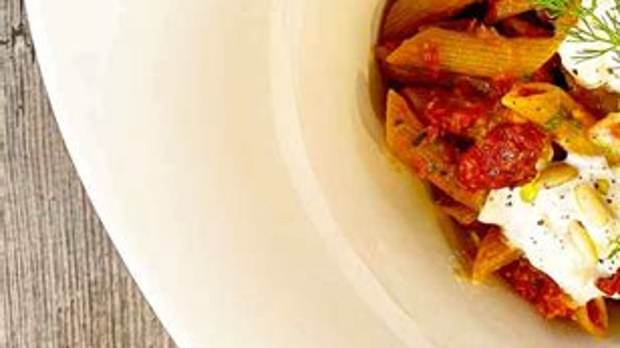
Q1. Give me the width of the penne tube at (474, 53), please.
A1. 1.2 centimetres.

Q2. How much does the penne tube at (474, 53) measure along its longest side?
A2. 4.8 centimetres.

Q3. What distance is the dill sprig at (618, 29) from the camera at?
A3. 58.0 centimetres.

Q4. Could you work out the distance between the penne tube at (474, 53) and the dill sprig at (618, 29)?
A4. 4.4 centimetres.

